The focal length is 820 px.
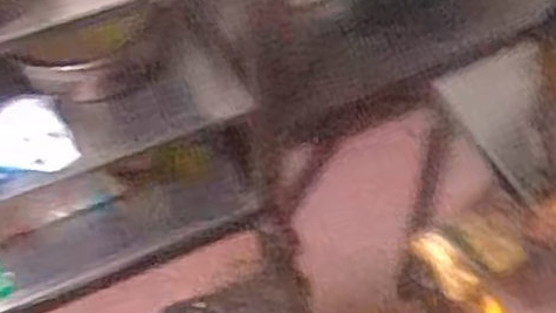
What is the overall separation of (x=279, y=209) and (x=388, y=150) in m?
0.27

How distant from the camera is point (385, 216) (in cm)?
167.8

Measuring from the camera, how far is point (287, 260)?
1666 mm

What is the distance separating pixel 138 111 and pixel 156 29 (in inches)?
8.96

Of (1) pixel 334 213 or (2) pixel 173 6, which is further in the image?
(1) pixel 334 213

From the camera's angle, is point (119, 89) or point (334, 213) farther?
point (334, 213)

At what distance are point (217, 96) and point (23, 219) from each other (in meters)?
0.46

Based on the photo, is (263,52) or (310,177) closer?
(263,52)

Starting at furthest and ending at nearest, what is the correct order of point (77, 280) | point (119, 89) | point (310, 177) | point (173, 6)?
point (310, 177)
point (77, 280)
point (119, 89)
point (173, 6)

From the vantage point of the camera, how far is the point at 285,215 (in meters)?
1.66

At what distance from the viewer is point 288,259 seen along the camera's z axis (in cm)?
166.6

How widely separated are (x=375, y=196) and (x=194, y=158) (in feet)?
1.37

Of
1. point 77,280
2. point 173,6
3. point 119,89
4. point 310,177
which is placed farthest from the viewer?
point 310,177

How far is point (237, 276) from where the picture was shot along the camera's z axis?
165.5 cm

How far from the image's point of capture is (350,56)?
1442 millimetres

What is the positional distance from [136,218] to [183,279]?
168 mm

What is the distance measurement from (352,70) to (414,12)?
156 mm

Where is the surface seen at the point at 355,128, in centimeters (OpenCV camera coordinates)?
(16.0, -5.9, 170.5)

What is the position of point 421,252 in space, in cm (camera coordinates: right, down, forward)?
(18.1, 12.0, 103.8)

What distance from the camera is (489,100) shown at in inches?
44.48

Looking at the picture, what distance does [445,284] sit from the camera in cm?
101.7

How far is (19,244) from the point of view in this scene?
1527 mm

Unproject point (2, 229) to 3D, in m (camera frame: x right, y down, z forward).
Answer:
(-0.487, 0.127, 1.490)
